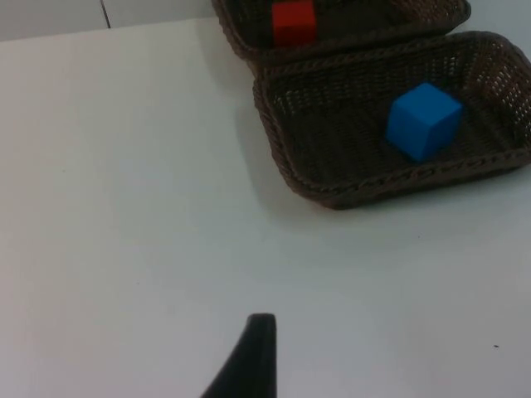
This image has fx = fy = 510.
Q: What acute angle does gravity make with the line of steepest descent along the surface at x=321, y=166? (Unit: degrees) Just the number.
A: 90
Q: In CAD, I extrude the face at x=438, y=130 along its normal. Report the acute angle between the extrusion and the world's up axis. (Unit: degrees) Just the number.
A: 90
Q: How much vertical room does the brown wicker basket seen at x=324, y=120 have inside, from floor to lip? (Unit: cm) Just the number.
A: 5
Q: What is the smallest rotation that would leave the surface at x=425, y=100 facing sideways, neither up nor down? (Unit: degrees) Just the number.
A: 90
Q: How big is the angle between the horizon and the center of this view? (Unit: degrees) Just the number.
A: 49
